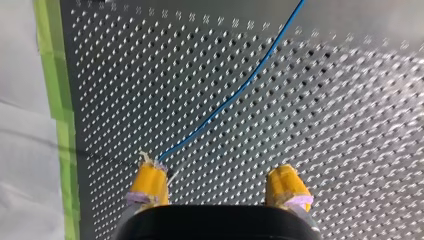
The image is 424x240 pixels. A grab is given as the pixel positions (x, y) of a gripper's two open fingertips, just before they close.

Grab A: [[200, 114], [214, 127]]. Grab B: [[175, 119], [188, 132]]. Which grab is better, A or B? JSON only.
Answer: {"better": "A", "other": "misses"}

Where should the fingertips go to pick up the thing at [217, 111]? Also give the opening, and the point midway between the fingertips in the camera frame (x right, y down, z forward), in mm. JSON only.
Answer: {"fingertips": [[209, 104], [223, 118]], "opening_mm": 30, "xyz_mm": [4, -25, 444]}

